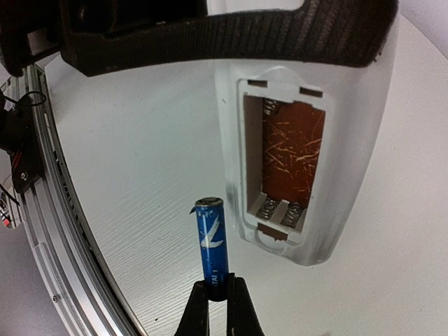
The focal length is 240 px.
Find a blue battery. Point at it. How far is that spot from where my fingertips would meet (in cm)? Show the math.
Where the fingertips would meet: pixel (217, 291), depth ≈ 9.3 cm
Blue battery: pixel (208, 208), depth ≈ 9.2 cm
Forward = object depth - fingertip depth = 9.2 - 9.3 = -0.1 cm
Right of the fingertips ≈ -0.3 cm
Down from the fingertips ≈ -3.7 cm
Total distance = √(forward² + right² + down²) = √((-0.1)² + (-0.3)² + (-3.7)²) = 3.7 cm
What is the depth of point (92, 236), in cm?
28.6
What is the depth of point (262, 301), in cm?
24.1
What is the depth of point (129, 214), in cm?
28.8
